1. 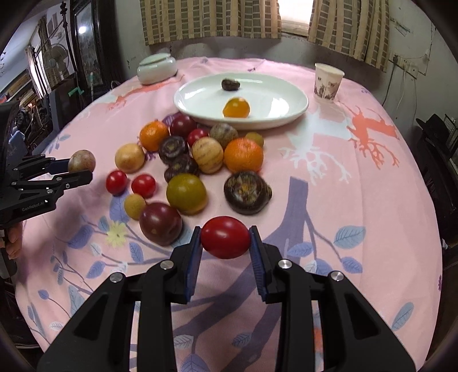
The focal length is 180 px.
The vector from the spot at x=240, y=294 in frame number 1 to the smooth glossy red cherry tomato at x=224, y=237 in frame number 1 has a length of 2.7 in.
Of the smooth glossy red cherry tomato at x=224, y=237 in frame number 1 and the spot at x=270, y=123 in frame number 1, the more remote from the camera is the spot at x=270, y=123 in frame number 1.
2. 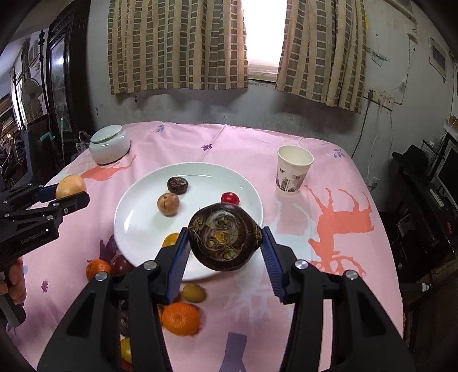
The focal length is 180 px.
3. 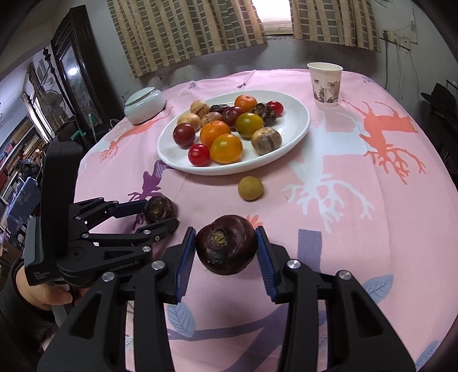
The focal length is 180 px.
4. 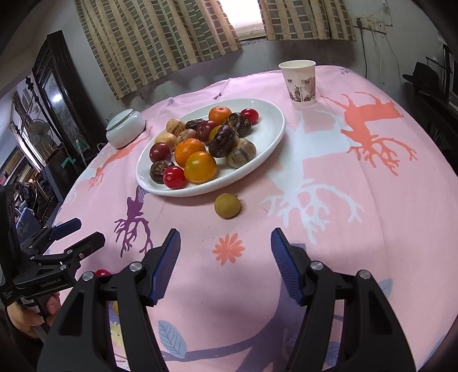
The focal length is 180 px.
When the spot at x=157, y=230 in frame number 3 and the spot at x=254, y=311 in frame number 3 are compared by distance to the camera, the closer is the spot at x=254, y=311 in frame number 3.
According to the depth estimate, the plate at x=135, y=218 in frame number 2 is 11.3 in from the camera.
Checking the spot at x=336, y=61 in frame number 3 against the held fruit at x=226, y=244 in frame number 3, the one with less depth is the held fruit at x=226, y=244 in frame number 3.
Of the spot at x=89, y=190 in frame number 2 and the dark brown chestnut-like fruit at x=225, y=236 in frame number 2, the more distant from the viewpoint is the spot at x=89, y=190 in frame number 2.
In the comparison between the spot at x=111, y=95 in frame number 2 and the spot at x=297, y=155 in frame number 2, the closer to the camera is the spot at x=297, y=155 in frame number 2.
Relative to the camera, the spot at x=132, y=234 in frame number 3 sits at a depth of 5.5 in.
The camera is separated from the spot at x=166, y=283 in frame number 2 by 2.6 in.
